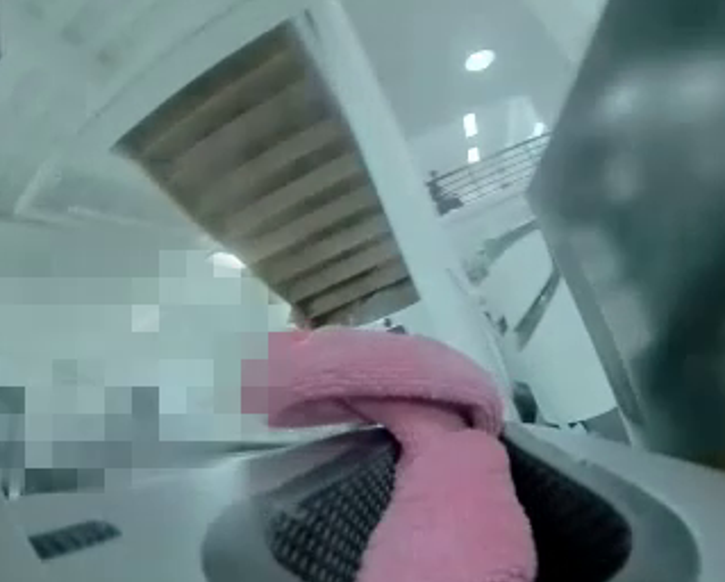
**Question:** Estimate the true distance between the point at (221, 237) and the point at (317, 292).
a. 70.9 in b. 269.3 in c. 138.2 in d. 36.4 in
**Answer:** d

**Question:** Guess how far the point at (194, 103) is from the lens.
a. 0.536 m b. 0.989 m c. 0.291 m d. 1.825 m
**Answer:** d

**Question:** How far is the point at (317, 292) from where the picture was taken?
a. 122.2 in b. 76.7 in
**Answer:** a

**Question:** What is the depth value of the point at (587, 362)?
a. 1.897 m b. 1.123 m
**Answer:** b

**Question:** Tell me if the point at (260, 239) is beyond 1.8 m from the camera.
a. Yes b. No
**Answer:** a

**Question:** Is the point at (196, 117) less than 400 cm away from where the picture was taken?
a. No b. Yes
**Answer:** b

